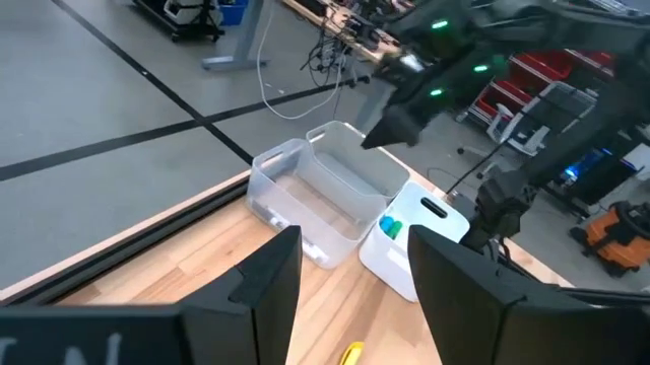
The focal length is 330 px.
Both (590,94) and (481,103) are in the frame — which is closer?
(590,94)

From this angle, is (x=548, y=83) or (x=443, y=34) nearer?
(x=443, y=34)

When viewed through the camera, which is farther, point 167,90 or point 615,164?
point 615,164

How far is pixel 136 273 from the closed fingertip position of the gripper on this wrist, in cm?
35.5

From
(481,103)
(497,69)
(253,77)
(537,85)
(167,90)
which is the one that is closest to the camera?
(497,69)

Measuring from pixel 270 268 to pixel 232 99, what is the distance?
2.458m

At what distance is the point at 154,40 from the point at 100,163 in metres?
1.478

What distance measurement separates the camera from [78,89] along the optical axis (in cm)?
178.1

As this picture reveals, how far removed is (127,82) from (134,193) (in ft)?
3.091

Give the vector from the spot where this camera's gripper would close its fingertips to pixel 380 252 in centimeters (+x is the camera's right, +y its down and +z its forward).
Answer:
(6.9, 8.2, 38.3)

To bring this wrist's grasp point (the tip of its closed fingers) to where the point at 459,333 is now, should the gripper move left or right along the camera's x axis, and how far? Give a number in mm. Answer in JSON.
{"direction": "right", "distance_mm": 20}

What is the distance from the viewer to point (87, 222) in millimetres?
1266

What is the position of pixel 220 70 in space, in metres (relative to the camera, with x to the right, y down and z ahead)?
(-0.846, -0.913, 2.597)

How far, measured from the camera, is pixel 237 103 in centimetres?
235.0

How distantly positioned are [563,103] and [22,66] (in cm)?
407.2

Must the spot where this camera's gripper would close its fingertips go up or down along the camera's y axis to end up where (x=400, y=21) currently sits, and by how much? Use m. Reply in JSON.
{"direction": "up", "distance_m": 0.216}

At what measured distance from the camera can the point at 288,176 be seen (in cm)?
60.6

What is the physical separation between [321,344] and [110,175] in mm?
1460

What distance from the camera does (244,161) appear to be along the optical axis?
1.924 m

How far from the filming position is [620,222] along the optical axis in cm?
273.4

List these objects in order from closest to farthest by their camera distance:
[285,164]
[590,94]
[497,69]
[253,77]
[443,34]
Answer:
[443,34] < [497,69] < [285,164] < [253,77] < [590,94]

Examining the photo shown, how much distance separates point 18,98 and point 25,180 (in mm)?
570

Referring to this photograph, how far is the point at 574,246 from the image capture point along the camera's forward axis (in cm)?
288.9

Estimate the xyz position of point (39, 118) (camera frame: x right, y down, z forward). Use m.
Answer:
(-1.357, -0.317, 1.530)

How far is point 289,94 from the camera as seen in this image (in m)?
2.793

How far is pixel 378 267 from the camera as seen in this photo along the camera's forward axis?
50.6 centimetres

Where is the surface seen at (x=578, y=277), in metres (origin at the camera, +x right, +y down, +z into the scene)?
(1.943, 0.713, 2.521)
